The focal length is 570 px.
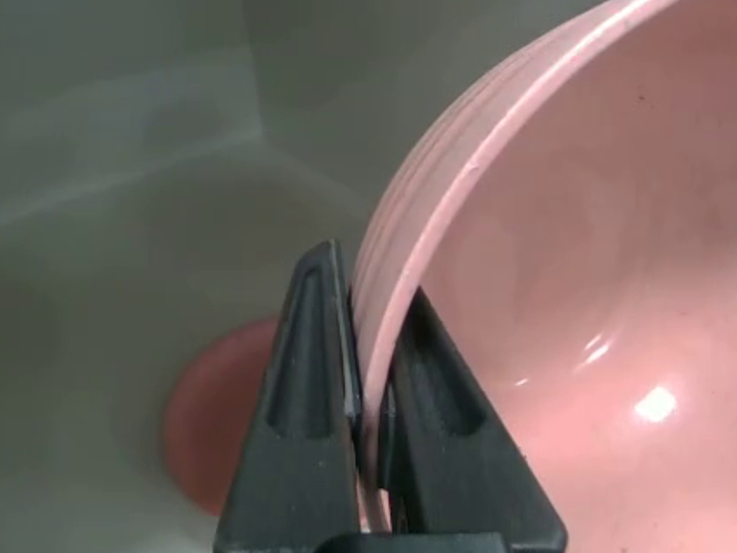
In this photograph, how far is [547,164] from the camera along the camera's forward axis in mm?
143

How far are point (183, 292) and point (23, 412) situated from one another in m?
0.15

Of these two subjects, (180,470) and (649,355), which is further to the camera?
(180,470)

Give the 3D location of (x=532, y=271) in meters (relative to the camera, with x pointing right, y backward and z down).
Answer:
(0.043, -0.157, -0.001)

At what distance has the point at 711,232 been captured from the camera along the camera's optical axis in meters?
0.16

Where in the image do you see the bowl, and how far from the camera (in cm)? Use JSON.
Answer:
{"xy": [591, 321], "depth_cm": 16.7}

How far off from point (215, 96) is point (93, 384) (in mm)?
356

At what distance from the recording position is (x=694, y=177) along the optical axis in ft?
0.50

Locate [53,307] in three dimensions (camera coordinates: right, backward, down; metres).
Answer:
(-0.246, -0.425, 0.024)

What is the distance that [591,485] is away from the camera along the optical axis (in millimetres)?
157

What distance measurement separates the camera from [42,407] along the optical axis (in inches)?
13.76

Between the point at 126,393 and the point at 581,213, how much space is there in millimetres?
315

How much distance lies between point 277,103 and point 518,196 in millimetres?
531

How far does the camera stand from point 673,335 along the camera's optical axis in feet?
0.55

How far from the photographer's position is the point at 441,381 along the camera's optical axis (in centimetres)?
8.7

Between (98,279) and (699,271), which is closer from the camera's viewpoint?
(699,271)

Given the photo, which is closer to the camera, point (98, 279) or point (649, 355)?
point (649, 355)

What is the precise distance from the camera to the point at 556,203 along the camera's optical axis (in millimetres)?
151
